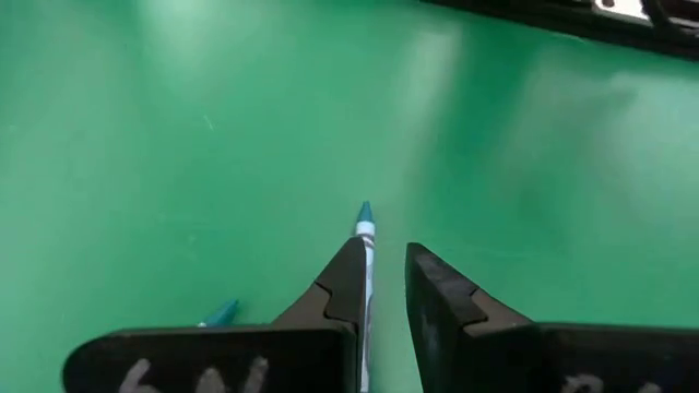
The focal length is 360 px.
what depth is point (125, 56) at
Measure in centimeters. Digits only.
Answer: 21
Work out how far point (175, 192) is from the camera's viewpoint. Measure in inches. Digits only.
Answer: 6
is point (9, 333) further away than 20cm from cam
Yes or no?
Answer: no
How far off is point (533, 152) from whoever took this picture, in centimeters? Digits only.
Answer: 21
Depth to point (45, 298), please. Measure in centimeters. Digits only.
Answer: 13
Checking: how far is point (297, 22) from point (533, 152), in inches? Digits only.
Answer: 7
